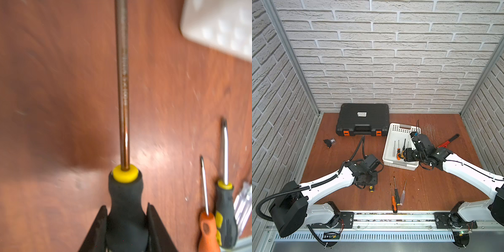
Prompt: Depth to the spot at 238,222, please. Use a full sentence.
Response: Judging by eye, the spot at 238,222 is 19.2 centimetres from the camera.

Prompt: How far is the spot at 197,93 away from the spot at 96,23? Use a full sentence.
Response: A string stretched from the spot at 197,93 to the spot at 96,23 would measure 11.2 centimetres.

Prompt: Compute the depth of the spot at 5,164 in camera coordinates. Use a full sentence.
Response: Seen from the camera, the spot at 5,164 lies at a depth of 12.1 centimetres.

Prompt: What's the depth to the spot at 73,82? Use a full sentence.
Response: Measured from the camera, the spot at 73,82 is 11.9 centimetres away.

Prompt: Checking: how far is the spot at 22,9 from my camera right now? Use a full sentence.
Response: The depth of the spot at 22,9 is 10.3 centimetres.

